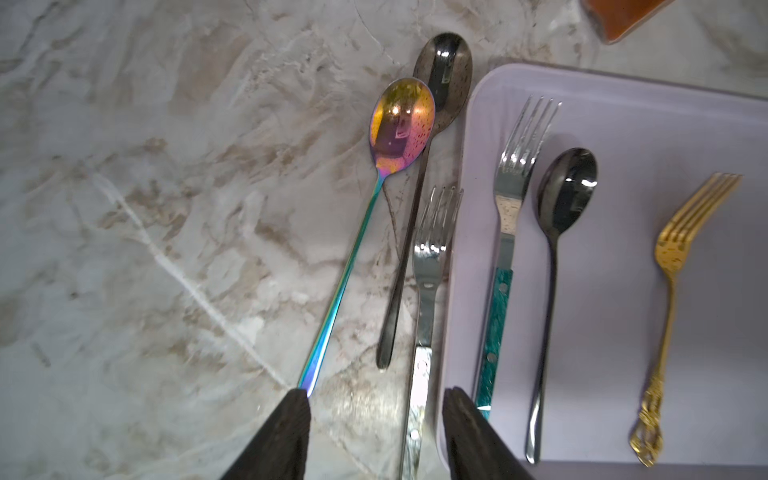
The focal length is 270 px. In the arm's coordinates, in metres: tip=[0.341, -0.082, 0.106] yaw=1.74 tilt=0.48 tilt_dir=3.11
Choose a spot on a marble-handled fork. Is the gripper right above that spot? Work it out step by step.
Marble-handled fork: pixel (428, 258)
Where the gripper would land: (366, 325)
Offset right in the image ≈ 0.045 m
Offset up in the image ≈ 0.044 m
Image right, in the arm's axes = (cos(yaw), sin(yaw)) = (cos(1.74), sin(1.74)) = (-0.168, 0.986)
Image up, in the arm's axes = (-sin(yaw), cos(yaw)) = (-0.986, -0.168)
Move = offset right · image right + offset up · image up = 0.045 · (-0.168, 0.986) + 0.044 · (-0.986, -0.168) = (-0.051, 0.037) m
New position = tip + move = (0.341, -0.082) + (-0.051, 0.037) = (0.290, -0.045) m
Length of the move = √((-0.051)² + 0.037²) = 0.063 m
Lined up (within 0.02 m)? 0.063 ≥ 0.02, so no
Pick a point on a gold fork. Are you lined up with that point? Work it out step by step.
Gold fork: pixel (675, 250)
Where the gripper would land: (366, 325)
Offset right in the image ≈ 0.232 m
Offset up in the image ≈ 0.049 m
Image right, in the arm's axes = (cos(yaw), sin(yaw)) = (cos(1.74), sin(1.74)) = (-0.168, 0.986)
Image up, in the arm's axes = (-sin(yaw), cos(yaw)) = (-0.986, -0.168)
Move = offset right · image right + offset up · image up = 0.232 · (-0.168, 0.986) + 0.049 · (-0.986, -0.168) = (-0.087, 0.221) m
New position = tip + move = (0.341, -0.082) + (-0.087, 0.221) = (0.254, 0.139) m
Length of the move = √((-0.087)² + 0.221²) = 0.238 m
Lined up (within 0.02 m)? 0.238 ≥ 0.02, so no
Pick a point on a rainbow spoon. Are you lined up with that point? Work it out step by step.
Rainbow spoon: pixel (401, 121)
Where the gripper would land: (366, 325)
Offset right in the image ≈ 0.023 m
Offset up in the image ≈ 0.126 m
Image right, in the arm's axes = (cos(yaw), sin(yaw)) = (cos(1.74), sin(1.74)) = (-0.168, 0.986)
Image up, in the arm's axes = (-sin(yaw), cos(yaw)) = (-0.986, -0.168)
Move = offset right · image right + offset up · image up = 0.023 · (-0.168, 0.986) + 0.126 · (-0.986, -0.168) = (-0.128, 0.002) m
New position = tip + move = (0.341, -0.082) + (-0.128, 0.002) = (0.213, -0.080) m
Length of the move = √((-0.128)² + 0.002²) = 0.128 m
Lined up (within 0.02 m)? 0.128 ≥ 0.02, so no
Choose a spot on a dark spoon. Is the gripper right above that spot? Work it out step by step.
Dark spoon: pixel (445, 71)
Where the gripper would land: (366, 325)
Offset right in the image ≈ 0.051 m
Offset up in the image ≈ 0.158 m
Image right, in the arm's axes = (cos(yaw), sin(yaw)) = (cos(1.74), sin(1.74)) = (-0.168, 0.986)
Image up, in the arm's axes = (-sin(yaw), cos(yaw)) = (-0.986, -0.168)
Move = offset right · image right + offset up · image up = 0.051 · (-0.168, 0.986) + 0.158 · (-0.986, -0.168) = (-0.164, 0.024) m
New position = tip + move = (0.341, -0.082) + (-0.164, 0.024) = (0.177, -0.058) m
Length of the move = √((-0.164)² + 0.024²) = 0.166 m
Lined up (within 0.02 m)? 0.166 ≥ 0.02, so no
